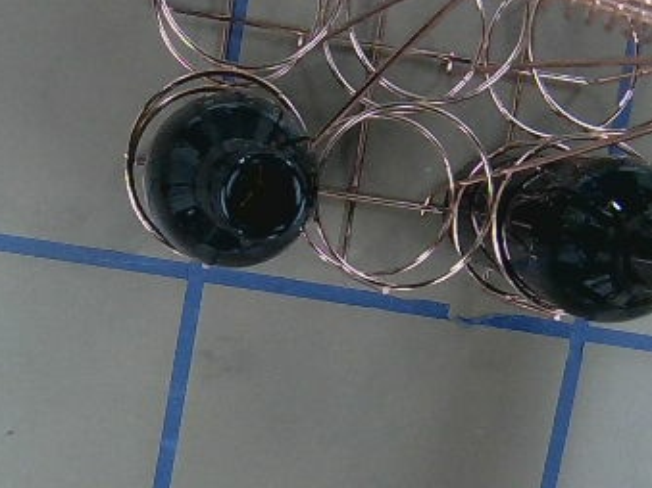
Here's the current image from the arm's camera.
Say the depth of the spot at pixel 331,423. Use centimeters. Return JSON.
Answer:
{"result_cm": 53.1}
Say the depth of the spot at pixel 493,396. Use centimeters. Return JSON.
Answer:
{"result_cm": 54.9}
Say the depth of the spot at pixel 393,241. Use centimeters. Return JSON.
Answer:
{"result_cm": 53.1}
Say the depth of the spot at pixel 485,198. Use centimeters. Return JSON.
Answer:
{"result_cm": 45.9}
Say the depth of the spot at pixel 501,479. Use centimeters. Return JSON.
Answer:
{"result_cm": 55.3}
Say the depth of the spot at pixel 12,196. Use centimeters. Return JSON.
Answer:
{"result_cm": 49.0}
